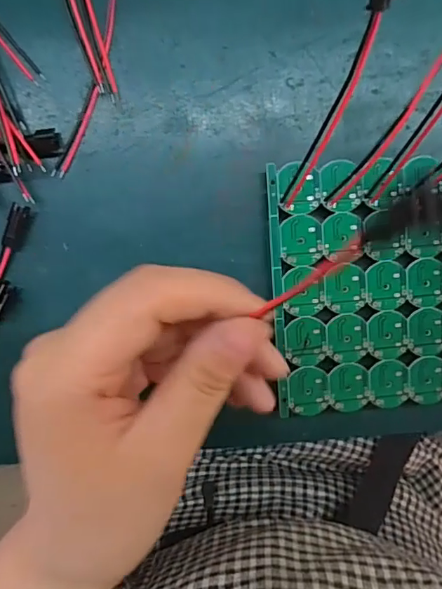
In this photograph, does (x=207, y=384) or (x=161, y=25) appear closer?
(x=207, y=384)

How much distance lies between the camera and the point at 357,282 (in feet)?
0.715

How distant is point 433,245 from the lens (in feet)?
0.714

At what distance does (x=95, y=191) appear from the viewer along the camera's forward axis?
216 millimetres

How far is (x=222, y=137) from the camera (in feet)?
0.711

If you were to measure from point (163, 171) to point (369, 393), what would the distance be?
13.4 cm

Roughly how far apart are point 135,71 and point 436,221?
144 mm

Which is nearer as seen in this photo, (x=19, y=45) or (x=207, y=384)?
(x=207, y=384)

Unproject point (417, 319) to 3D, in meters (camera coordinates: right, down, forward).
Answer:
(0.088, 0.011, 0.220)

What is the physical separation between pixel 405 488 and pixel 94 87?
0.303m

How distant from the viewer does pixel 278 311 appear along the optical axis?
21.6cm

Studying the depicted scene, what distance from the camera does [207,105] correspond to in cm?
21.6

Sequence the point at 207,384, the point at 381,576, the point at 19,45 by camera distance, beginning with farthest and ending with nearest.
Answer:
1. the point at 19,45
2. the point at 381,576
3. the point at 207,384

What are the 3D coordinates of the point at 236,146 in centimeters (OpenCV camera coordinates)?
(0.7, -6.4, 21.7)

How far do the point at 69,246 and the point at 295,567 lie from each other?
15.9 centimetres

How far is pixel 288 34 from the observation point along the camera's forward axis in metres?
0.215

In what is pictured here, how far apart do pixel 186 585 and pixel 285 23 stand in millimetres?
229

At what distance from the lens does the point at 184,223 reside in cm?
21.9

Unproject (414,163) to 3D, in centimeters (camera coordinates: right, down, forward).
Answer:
(8.5, -5.7, 21.8)

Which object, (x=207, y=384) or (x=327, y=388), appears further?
(x=327, y=388)

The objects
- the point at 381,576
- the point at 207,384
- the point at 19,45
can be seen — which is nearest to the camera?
the point at 207,384

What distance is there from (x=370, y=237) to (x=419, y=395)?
7.6 centimetres

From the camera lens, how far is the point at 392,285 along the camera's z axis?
218 mm
